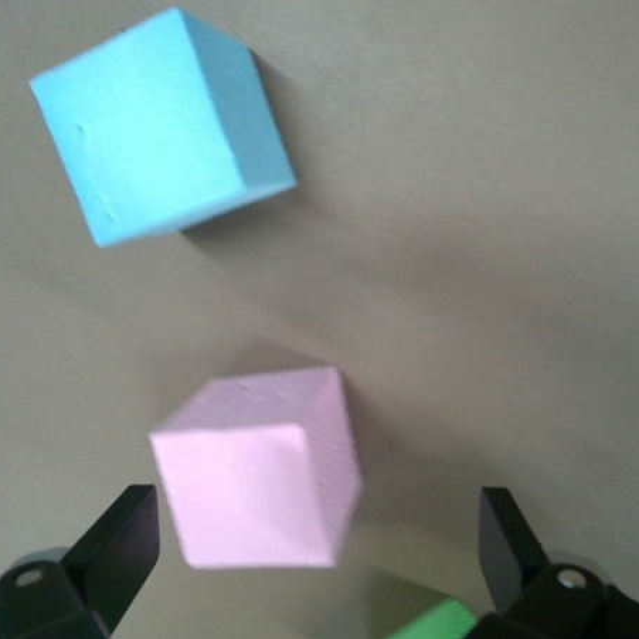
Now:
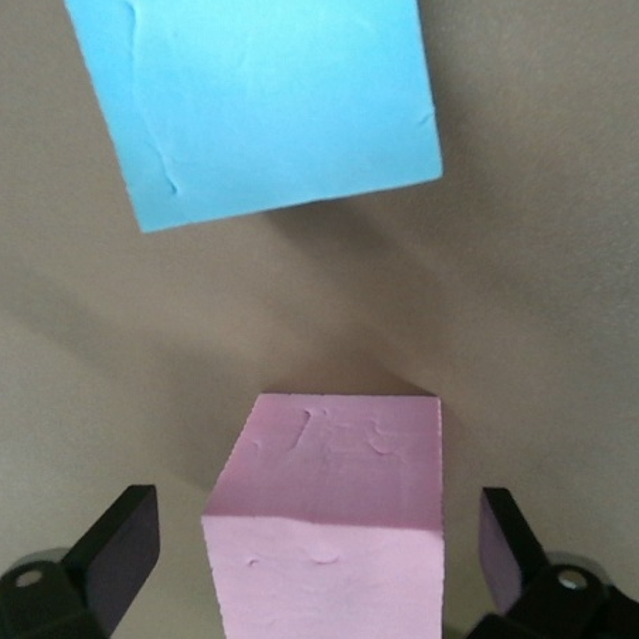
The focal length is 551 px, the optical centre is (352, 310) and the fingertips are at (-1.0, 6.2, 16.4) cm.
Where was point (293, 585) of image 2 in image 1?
[220, 488]
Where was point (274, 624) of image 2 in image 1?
[212, 523]
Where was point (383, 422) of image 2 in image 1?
[290, 383]
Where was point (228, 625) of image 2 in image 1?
[183, 529]
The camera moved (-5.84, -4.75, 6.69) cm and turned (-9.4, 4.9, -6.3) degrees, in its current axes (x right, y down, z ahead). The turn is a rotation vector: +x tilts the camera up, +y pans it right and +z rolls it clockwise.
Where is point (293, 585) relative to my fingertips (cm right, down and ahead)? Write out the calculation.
In image 1: (220, 488)
Lens distortion: small
With the camera's turn undone = (220, 488) rotated by (9.4, -4.9, 6.3) degrees = (161, 378)
Parallax in y = 378 - 585 = -207 px
Pixels from centre = 378 - 310 = 68 px
Depth = (focal length × move down - pixels from centre × move ahead) / parallax = (551 × (-4.75) - 68 × 6.69) / (-207) = (-2617.25 - 454.92) / (-207) = -3072.17 / (-207) = 14.8 cm
Right of the camera = (x - centre x) × depth / focal length = (293 - 352) × 14.8 / 551 = -1.6 cm
Down from the camera = (y - centre y) × depth / focal length = (585 - 310) × 14.8 / 551 = 7.4 cm
From the fingertips = (right, down, depth) - fingertips = (-1.6, 7.4, 14.8) - (-1.0, 6.2, 16.4) = (-0.6, 1.2, -1.6) cm
Between the fingers? maybe
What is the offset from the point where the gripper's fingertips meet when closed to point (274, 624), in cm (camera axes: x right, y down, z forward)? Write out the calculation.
In image 1: (212, 523)
Lens distortion: small
With the camera's turn undone = (212, 523) rotated by (9.4, -4.9, 6.3) degrees = (151, 410)
Parallax in y = 410 - 624 = -214 px
Pixels from centre = 410 - 310 = 100 px
Depth = (focal length × move down - pixels from centre × move ahead) / parallax = (551 × (-4.75) - 100 × 6.69) / (-214) = (-2617.25 - 669) / (-214) = -3286.25 / (-214) = 15.4 cm
Right of the camera = (x - centre x) × depth / focal length = (274 - 352) × 15.4 / 551 = -2.2 cm
Down from the camera = (y - centre y) × depth / focal length = (624 - 310) × 15.4 / 551 = 8.8 cm
From the fingertips = (right, down, depth) - fingertips = (-2.2, 8.8, 15.4) - (-1.0, 6.2, 16.4) = (-1.2, 2.6, -1.0) cm
Between the fingers? no
